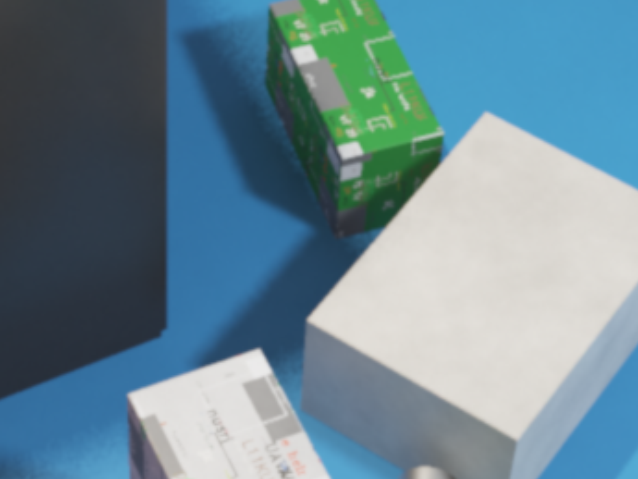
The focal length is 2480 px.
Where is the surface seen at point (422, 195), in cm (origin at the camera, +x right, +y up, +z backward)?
(5.7, 2.5, -137.6)

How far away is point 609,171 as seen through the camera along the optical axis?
4.936 feet

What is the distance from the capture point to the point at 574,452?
137.7cm

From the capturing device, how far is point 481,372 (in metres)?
1.303

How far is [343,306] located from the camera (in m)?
1.326

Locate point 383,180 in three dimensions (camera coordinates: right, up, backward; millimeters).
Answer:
(37, 34, -1432)

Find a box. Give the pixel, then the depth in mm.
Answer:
[490,315], 1326 mm

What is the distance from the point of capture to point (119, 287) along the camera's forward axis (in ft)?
4.449

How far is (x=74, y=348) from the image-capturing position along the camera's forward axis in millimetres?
1378

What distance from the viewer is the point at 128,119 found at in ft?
4.107

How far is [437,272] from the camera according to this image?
134.3 cm
